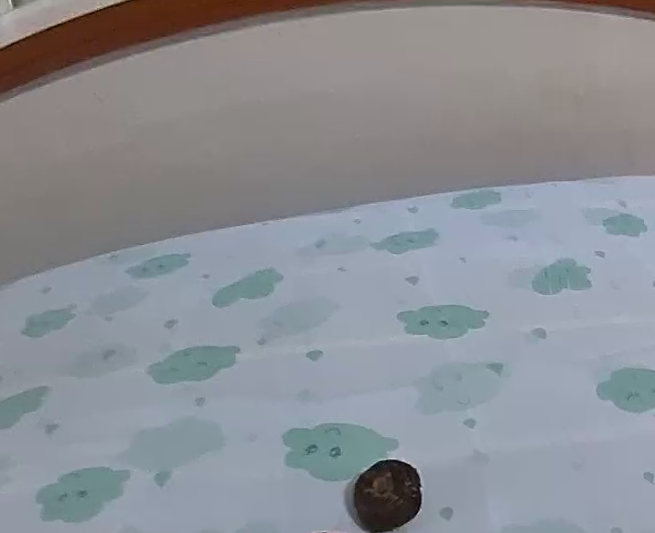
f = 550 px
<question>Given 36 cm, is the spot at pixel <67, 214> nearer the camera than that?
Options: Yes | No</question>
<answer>No</answer>
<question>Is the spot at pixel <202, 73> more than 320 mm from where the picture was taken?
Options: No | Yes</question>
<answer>Yes</answer>
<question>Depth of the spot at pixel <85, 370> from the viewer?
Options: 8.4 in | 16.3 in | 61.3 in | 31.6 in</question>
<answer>16.3 in</answer>
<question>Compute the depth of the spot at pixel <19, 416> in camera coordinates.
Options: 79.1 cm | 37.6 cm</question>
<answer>37.6 cm</answer>
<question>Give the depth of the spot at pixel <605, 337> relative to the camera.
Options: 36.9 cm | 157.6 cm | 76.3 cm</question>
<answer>36.9 cm</answer>
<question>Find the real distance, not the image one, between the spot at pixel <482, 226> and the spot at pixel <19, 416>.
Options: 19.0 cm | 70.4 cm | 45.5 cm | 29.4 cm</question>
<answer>45.5 cm</answer>
